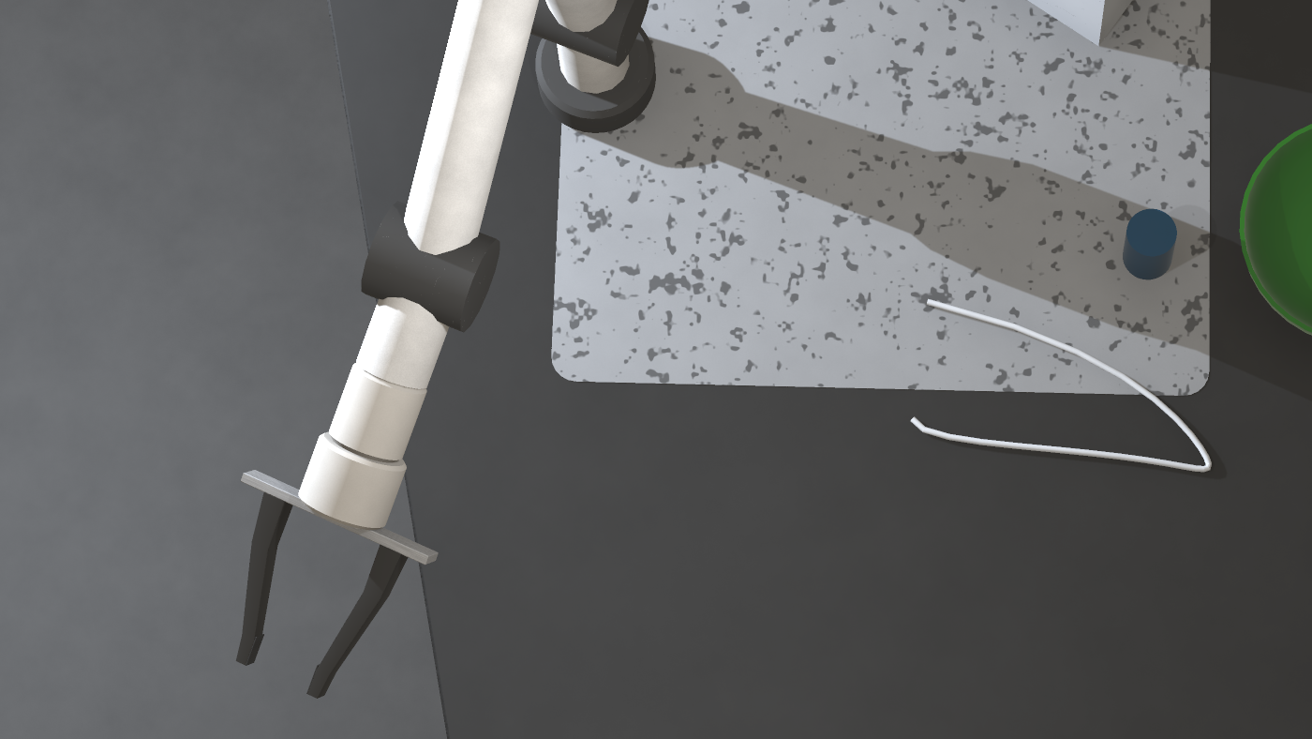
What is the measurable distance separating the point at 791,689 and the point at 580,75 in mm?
423

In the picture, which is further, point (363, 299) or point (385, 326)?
point (363, 299)

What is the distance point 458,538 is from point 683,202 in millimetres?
271

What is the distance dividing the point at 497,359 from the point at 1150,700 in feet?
1.570

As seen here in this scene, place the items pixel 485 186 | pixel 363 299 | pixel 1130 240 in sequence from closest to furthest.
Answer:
pixel 485 186
pixel 1130 240
pixel 363 299

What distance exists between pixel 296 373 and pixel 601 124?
3.261 feet

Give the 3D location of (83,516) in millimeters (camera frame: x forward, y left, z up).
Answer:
(4164, 482, -124)

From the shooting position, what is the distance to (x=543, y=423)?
126.53 inches

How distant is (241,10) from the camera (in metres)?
4.296

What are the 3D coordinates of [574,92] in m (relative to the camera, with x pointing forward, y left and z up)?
(3.244, 0.053, 0.182)

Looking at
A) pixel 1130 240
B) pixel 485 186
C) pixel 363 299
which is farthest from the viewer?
pixel 363 299

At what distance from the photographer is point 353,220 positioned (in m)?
4.234

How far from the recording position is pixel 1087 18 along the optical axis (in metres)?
3.246

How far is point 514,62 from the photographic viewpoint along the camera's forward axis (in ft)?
9.469

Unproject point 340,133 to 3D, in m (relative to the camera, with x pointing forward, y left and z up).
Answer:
(4.258, 0.272, 0.203)

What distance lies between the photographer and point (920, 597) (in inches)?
124.78

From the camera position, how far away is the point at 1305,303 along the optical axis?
3.209 m

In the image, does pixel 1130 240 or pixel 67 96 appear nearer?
pixel 1130 240

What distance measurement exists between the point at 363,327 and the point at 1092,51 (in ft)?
3.568

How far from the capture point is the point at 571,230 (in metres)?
3.252

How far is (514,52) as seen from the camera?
2881mm

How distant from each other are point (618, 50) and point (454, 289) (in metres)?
0.276

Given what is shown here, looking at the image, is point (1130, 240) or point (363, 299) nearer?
point (1130, 240)
